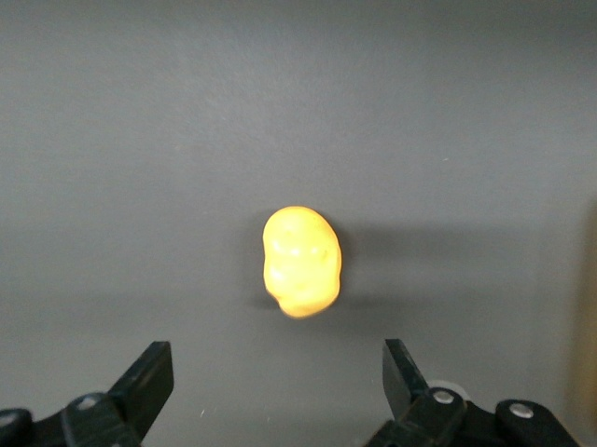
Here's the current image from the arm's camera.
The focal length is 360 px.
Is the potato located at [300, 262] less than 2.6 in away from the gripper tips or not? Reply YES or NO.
NO
